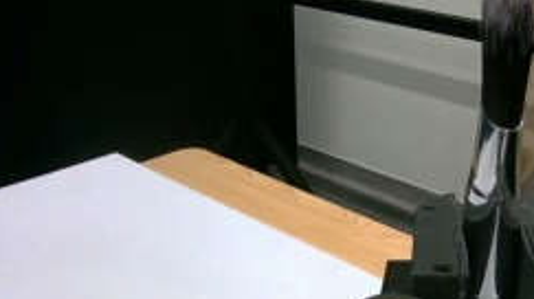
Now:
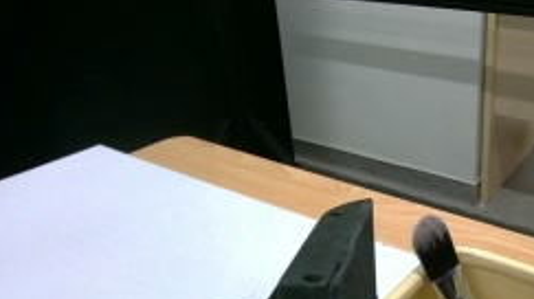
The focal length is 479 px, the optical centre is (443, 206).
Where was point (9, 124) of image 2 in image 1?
[19, 111]
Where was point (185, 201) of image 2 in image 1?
[197, 219]
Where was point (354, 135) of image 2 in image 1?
[357, 146]
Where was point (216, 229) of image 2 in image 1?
[227, 252]
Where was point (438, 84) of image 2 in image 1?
[444, 105]
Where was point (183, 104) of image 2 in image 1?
[191, 103]
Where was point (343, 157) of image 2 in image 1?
[344, 167]
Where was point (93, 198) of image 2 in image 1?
[108, 209]
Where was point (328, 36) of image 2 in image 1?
[340, 48]
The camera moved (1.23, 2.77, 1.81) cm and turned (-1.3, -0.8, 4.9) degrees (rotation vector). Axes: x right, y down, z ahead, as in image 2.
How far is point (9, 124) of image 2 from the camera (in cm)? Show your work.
Match in image 1: (19, 111)
Lens distortion: small
Without the rotation = (19, 111) rotated by (1.3, 0.8, -4.9) degrees = (22, 137)
Shift in x = 22 - 9 = 13 px
Pixels from centre = 22 - 443 = -421 px
Depth = (focal length · move right - pixels from centre · move ahead) / shift = (479 · 1.23 - (-421) · 1.81) / 13 = (589.17 - (-762.01)) / 13 = 1351.18 / 13 = 103.9 cm
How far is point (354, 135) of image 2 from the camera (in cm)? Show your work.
Match in image 1: (357, 146)
Lens distortion: small
Without the rotation = (357, 146) rotated by (1.3, 0.8, -4.9) degrees = (358, 142)
Shift in y = 142 - 135 = 7 px, too small to triangulate
Estimated depth ≈ 174.8 cm
